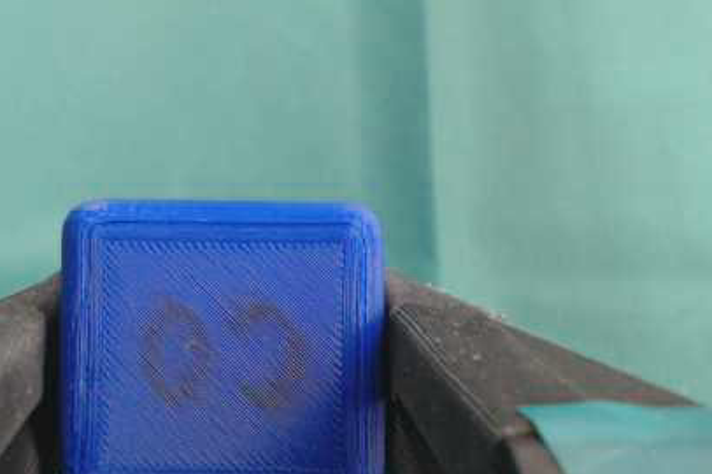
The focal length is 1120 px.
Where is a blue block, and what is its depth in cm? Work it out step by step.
Location: (223, 323)
Opposite edges: (62, 356), (379, 356)
Size in the image = 379 - 62 = 317 px
Real size ~ 4.1 cm
Distance = focal length * real size / size in the image = 1120 * 4.1 / 317 = 14.5 cm
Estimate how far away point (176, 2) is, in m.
0.422
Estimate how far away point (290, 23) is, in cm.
42.0
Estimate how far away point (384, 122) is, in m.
0.409
